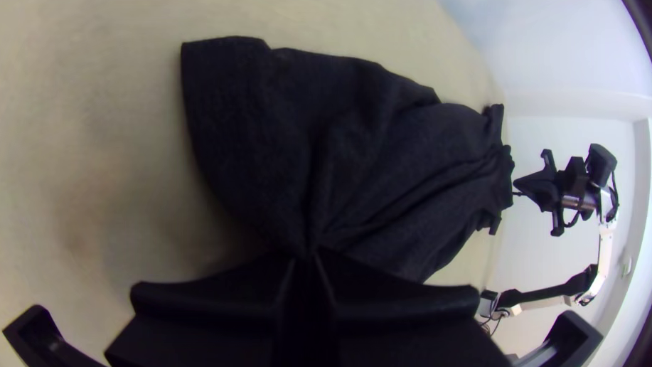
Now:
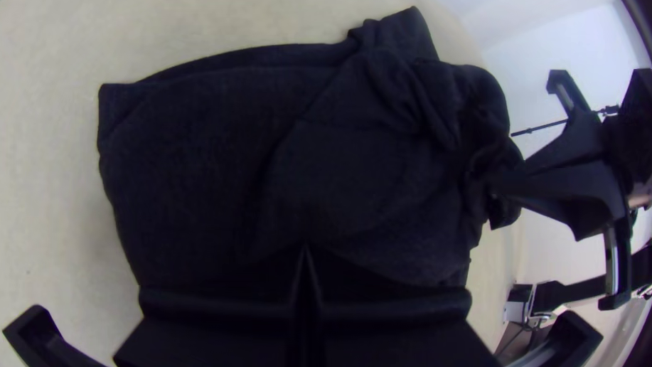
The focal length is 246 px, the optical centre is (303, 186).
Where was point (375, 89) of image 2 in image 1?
[483, 140]
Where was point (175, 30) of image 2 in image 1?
[445, 80]
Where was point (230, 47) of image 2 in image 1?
[455, 99]
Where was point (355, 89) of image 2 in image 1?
[480, 138]
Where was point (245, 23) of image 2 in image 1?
[456, 89]
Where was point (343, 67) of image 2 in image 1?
[479, 127]
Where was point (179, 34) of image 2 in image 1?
[446, 83]
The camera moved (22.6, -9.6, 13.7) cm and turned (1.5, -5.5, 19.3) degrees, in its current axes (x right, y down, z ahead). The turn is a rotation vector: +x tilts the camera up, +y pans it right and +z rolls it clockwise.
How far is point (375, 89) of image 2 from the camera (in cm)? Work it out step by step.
In image 1: (483, 140)
Lens distortion: too large to triangulate
Depth by eye ≈ 14.4 cm
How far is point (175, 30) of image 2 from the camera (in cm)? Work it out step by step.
In image 1: (445, 80)
Lens distortion: too large to triangulate
Depth by eye ≈ 10.7 cm
